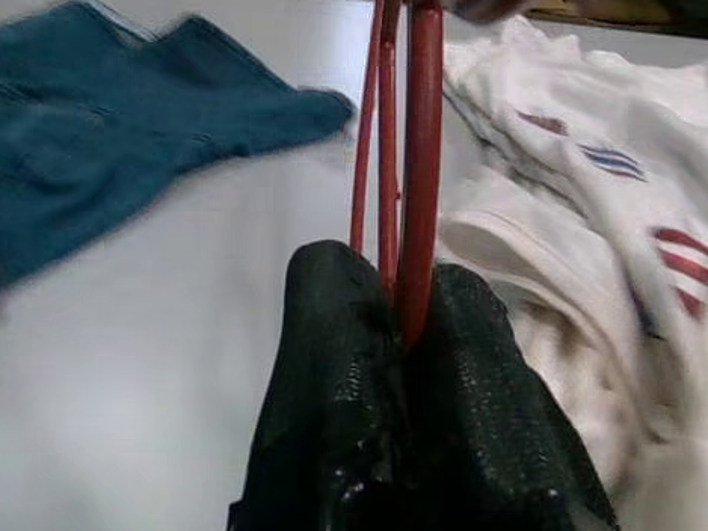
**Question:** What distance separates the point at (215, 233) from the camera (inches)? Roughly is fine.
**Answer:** 12 inches

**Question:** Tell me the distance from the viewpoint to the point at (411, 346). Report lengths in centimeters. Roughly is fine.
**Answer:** 8 centimeters

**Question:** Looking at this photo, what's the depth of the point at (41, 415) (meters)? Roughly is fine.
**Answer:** 0.22 meters

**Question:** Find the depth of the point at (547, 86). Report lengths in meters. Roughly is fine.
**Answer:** 0.46 meters

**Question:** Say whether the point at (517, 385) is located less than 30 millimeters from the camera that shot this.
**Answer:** no

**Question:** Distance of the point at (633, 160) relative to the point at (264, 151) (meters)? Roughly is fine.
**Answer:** 0.22 meters

